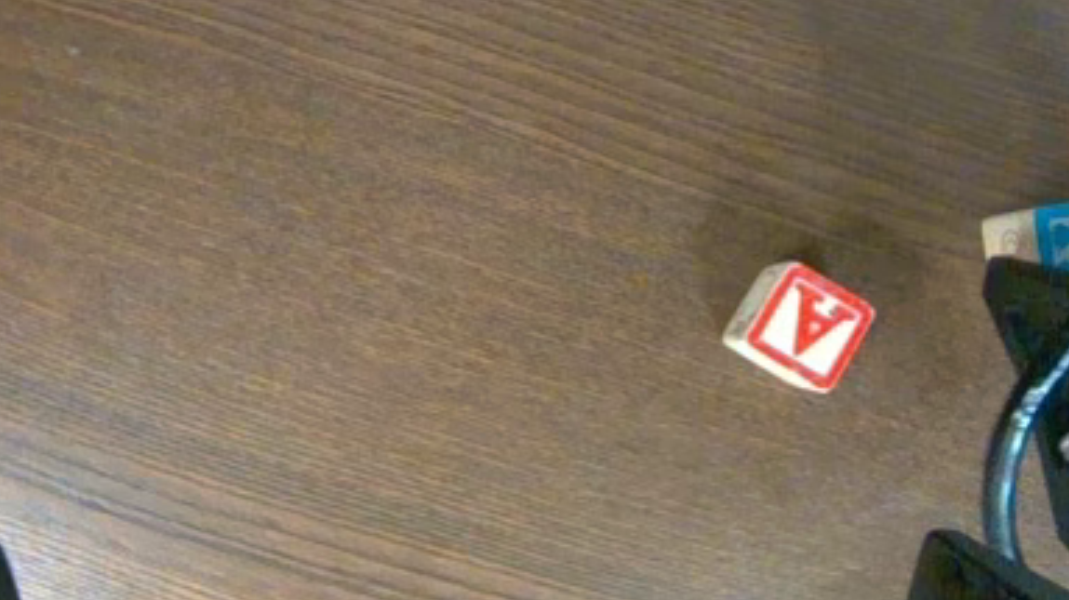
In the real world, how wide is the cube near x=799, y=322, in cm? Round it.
about 3 cm
